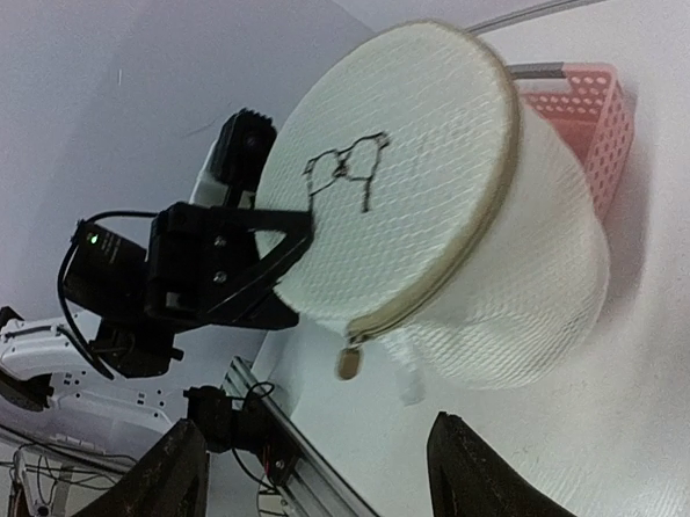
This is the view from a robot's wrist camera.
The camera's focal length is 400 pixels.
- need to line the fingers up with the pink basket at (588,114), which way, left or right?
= right
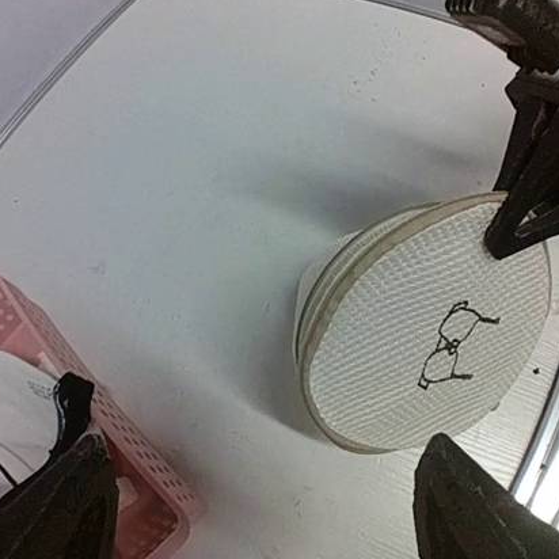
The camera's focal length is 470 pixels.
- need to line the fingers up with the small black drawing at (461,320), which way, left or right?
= right
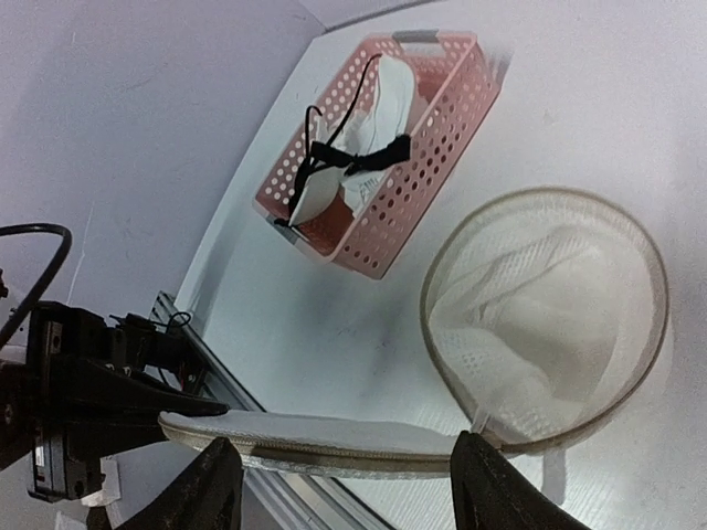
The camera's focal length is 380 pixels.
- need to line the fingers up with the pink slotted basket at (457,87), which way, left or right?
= right
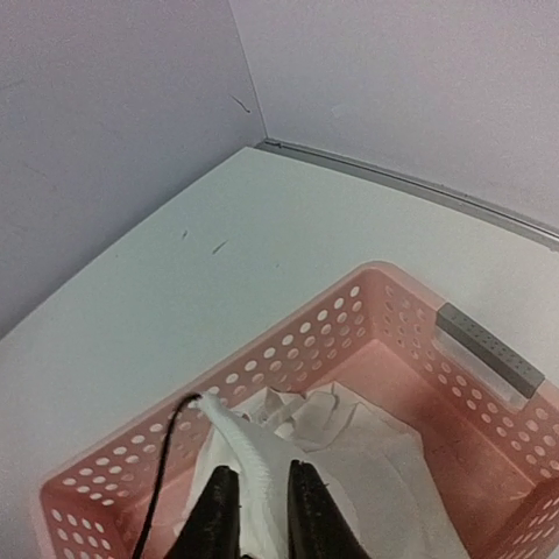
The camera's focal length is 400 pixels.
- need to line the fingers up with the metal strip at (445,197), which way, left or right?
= right
